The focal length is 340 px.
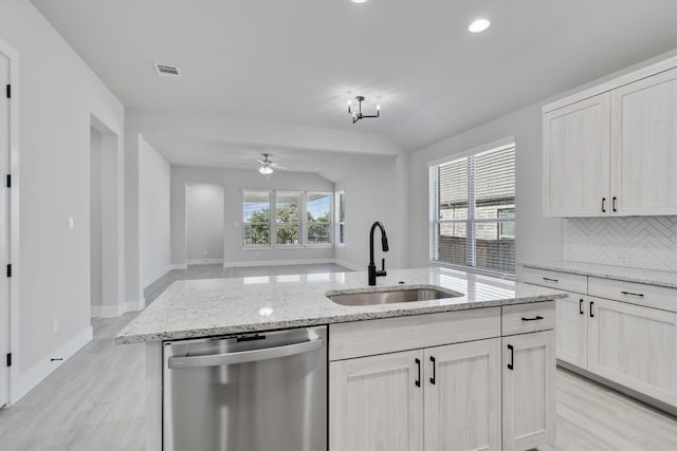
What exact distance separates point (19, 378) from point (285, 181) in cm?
773

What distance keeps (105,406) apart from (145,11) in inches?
115

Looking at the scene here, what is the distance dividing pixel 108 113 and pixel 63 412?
338 cm

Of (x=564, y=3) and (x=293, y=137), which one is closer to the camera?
(x=564, y=3)

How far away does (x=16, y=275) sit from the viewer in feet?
7.50

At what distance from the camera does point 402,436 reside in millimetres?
1438

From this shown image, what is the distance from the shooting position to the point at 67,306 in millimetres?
3078

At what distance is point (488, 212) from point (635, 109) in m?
2.22

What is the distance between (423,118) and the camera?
4965 millimetres

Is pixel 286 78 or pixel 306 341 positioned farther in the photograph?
pixel 286 78

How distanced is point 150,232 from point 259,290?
19.0ft

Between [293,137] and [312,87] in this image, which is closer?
[312,87]

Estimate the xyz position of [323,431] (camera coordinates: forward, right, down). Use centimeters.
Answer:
(134, -6, 82)

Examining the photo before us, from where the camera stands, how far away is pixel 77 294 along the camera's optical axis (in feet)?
10.8

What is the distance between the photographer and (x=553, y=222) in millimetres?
3498

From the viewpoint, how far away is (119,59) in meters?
3.41

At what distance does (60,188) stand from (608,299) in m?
4.50

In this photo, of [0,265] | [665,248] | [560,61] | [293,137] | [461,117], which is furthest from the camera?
[293,137]

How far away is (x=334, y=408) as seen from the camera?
4.42 ft

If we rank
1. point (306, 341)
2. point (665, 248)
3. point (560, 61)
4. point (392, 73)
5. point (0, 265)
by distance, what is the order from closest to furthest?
point (306, 341) → point (0, 265) → point (665, 248) → point (560, 61) → point (392, 73)

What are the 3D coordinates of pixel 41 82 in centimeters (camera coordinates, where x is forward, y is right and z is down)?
(268, -237, -114)

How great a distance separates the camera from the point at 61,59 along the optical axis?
3.01 metres

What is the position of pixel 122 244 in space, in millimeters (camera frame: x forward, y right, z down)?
(4520, -2911, 256)
